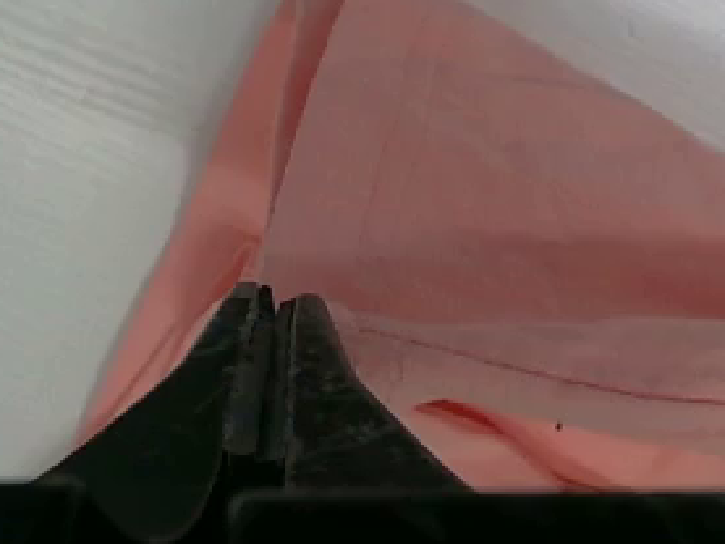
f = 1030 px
measured depth of the point at 61,223: 27cm
the point at 129,19 vs the point at 694,401 closest: the point at 129,19
range to the point at 197,187: 27cm
distance camera to the point at 289,281: 27cm
sensor-to-point at 19,43 distance: 25cm
